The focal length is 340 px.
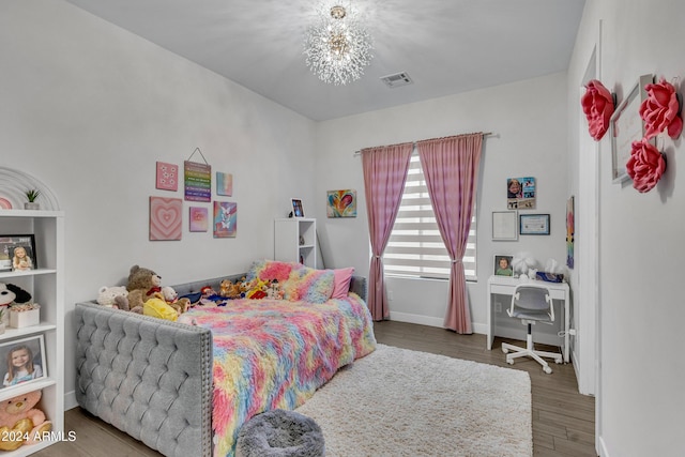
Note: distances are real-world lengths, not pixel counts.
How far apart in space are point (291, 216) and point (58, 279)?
267 cm

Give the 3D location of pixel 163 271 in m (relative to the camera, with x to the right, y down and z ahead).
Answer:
(-1.60, 0.38, 3.01)

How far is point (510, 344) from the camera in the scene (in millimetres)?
3572

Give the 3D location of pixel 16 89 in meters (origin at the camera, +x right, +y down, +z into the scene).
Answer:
(-2.09, -0.89, 2.16)

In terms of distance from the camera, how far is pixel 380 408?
2.32 metres

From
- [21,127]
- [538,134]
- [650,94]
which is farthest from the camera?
[538,134]

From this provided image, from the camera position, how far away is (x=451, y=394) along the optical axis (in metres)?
2.51

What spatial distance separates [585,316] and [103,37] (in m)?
4.29

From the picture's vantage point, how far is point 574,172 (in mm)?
2963

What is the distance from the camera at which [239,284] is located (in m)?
3.57

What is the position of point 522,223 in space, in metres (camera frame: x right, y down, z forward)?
(2.00, -0.06, 3.73)

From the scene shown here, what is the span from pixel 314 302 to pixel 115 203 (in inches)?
72.6

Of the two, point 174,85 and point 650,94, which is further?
point 174,85

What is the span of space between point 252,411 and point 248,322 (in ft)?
2.32

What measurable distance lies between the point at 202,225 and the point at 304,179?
1.84m

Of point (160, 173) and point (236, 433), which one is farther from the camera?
point (160, 173)

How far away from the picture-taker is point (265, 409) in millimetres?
2043

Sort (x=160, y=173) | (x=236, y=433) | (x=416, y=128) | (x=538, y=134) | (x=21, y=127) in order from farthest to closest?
1. (x=416, y=128)
2. (x=538, y=134)
3. (x=160, y=173)
4. (x=21, y=127)
5. (x=236, y=433)

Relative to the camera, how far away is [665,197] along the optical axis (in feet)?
3.58

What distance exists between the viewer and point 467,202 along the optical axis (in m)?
3.93

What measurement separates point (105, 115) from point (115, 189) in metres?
0.58

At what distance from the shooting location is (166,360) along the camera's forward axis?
1824 millimetres

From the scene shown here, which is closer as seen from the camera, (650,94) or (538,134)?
(650,94)
